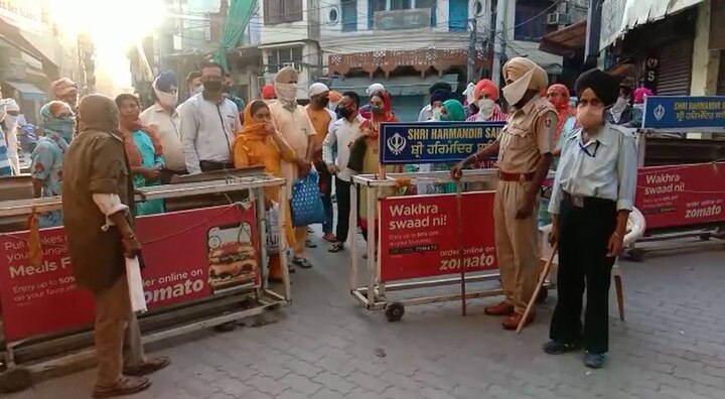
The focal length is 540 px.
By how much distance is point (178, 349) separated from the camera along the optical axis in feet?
12.3

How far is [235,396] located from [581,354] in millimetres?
2241

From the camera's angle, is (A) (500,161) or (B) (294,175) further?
(B) (294,175)

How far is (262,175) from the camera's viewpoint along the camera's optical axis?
433 centimetres

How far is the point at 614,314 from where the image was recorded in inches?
169

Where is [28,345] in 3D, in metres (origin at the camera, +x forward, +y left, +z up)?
(3.35, 2.05, -0.89)

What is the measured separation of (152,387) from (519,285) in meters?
2.58

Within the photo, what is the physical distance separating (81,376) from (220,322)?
3.11 feet

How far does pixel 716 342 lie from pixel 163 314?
12.8 ft

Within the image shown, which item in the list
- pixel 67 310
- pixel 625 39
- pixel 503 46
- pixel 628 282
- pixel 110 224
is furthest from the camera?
pixel 503 46

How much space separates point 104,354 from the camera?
302 centimetres

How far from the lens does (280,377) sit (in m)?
3.36

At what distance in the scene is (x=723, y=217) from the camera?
20.1ft

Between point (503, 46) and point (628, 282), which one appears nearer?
point (628, 282)

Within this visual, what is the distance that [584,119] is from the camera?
10.9ft

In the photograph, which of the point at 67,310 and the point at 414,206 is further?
the point at 414,206

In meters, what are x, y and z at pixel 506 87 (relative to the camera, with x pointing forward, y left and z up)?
(3.88, -1.03, 0.80)

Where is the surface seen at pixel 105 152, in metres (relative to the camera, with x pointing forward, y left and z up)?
(2.81, 1.33, 0.24)

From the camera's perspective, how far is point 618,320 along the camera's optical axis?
4.18 meters

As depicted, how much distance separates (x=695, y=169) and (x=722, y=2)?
3.02 meters

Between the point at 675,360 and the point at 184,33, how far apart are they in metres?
36.4

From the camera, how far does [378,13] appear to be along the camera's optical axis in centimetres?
2420

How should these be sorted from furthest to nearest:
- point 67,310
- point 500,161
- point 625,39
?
point 625,39 → point 500,161 → point 67,310
